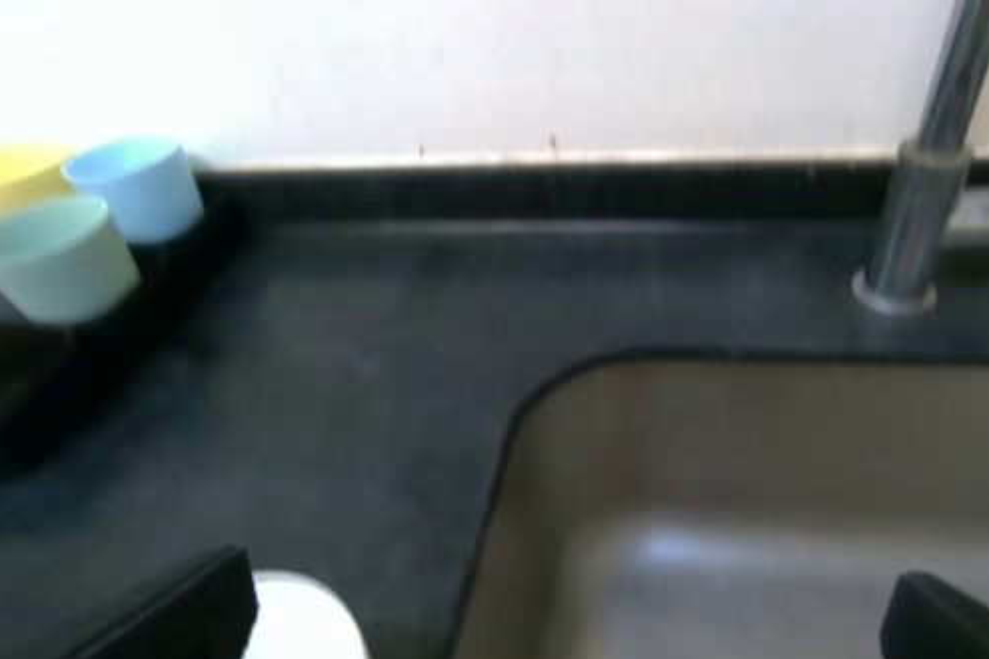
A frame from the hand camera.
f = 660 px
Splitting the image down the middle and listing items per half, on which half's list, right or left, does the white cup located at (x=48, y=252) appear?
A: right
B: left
B
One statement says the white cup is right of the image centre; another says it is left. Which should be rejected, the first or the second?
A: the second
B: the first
B
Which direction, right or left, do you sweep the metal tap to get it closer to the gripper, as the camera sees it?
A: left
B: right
A
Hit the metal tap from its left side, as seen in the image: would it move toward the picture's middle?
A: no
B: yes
A
